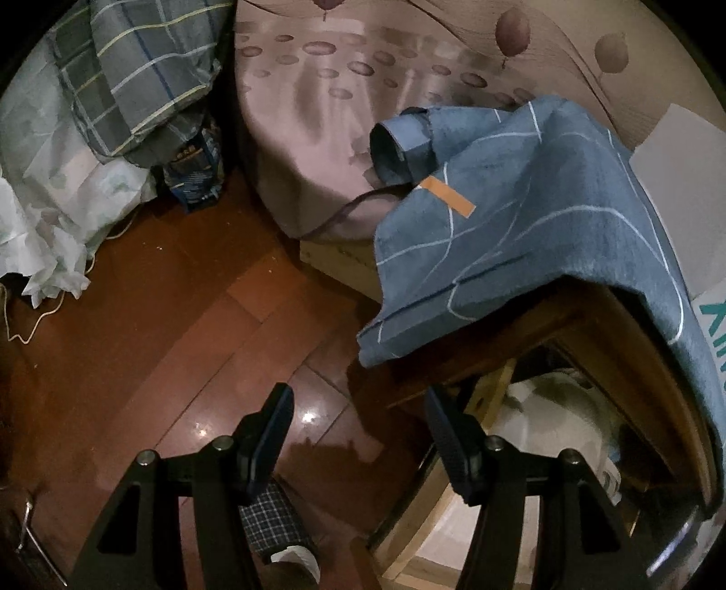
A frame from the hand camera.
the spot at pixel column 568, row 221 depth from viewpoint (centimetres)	8
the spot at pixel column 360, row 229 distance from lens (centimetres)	41
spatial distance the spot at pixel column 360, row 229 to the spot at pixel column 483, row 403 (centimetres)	30
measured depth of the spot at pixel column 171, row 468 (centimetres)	6
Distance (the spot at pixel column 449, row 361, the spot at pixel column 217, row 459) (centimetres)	23
